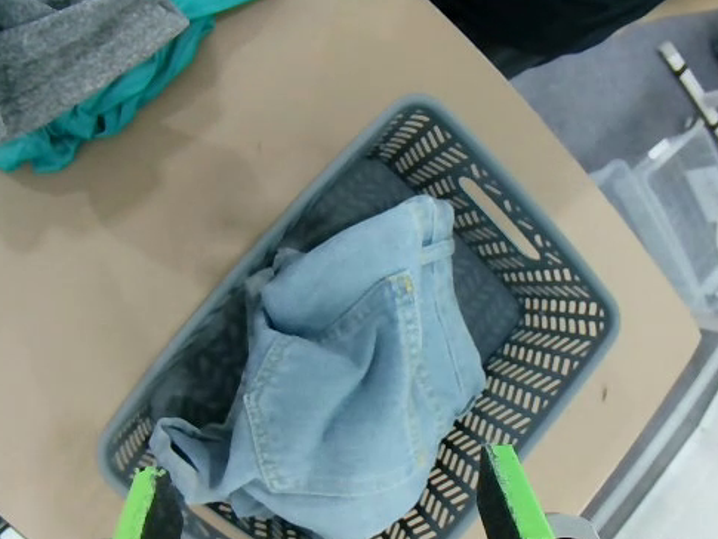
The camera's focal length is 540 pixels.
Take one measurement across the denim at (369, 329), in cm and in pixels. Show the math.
Real size ≈ 26.0 cm
Edges: (252, 516), (448, 206)
Apparent size = √((448 − 252)² + (516 − 206)²) = 367 px
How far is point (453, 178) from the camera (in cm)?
36.8
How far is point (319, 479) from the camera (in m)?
0.303
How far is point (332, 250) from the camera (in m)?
0.305
